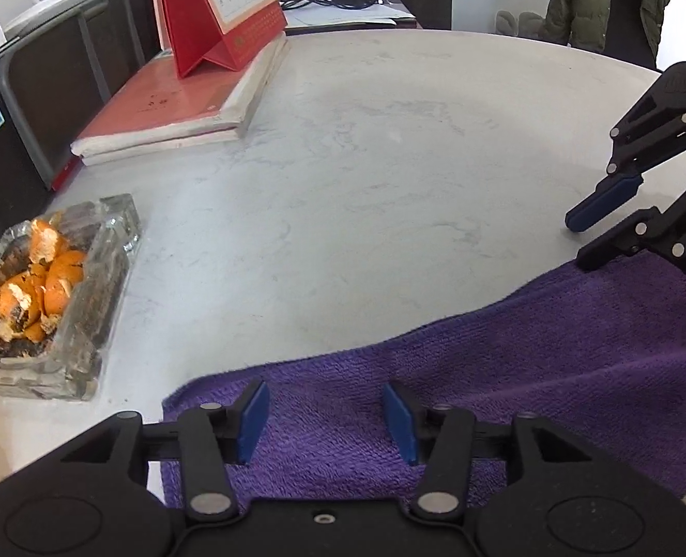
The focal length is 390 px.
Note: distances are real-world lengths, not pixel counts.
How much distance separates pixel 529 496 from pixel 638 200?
29.2 cm

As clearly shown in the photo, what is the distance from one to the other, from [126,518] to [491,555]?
5.7cm

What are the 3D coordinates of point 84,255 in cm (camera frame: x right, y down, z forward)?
(-16.7, -1.7, 21.1)

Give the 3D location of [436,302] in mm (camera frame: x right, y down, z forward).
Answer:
(49, 12, 196)

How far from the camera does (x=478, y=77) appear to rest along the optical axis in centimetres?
36.2

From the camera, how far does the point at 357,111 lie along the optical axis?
0.321 m

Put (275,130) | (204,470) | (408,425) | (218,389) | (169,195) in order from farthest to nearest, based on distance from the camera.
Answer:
(275,130) → (169,195) → (218,389) → (408,425) → (204,470)

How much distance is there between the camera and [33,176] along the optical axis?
260mm

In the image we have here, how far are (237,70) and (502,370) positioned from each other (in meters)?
0.353

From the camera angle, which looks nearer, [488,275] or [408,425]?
[408,425]

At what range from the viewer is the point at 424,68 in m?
0.378

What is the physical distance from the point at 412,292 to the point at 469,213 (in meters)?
0.074

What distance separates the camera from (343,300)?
7.93 inches

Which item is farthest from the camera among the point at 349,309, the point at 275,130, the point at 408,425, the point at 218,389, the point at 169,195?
the point at 275,130

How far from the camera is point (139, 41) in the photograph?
388 mm

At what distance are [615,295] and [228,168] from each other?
0.281 meters

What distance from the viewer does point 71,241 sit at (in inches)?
8.86

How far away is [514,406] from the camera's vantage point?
0.482ft

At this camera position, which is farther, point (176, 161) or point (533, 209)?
point (176, 161)

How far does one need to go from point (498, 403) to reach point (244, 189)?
214 millimetres

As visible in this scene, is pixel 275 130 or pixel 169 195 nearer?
pixel 169 195

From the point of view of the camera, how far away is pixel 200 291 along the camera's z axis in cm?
21.3

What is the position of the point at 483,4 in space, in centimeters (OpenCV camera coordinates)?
(69.5, -134.6, 144.6)
